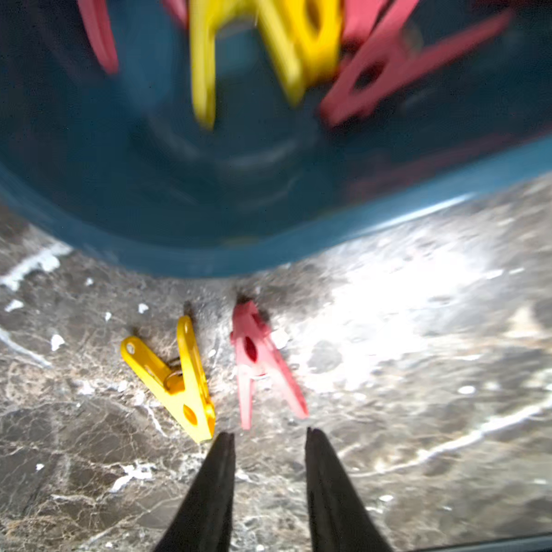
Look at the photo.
Lining up with the yellow peg near (320,58) — what's the left/right and up/down move for the gripper (cm)? A rough figure will do.
right by 2 / up by 10

For the yellow clothespin near (179,389), what's the left/right correction for the gripper (cm)? A rough figure will do.
left by 4

how far from the red clothespin near (259,359) are the gripper tips right now
Answer in cm. A rough figure will do. Just the number.
3

Would the gripper still be short of the yellow peg near (320,58) after advancing 8 cm in the direction it points?
No

How far must the end effector move forward until its tips are level with the yellow clothespin near (179,389) (cm)? A rough figure will do. Just the number.
4

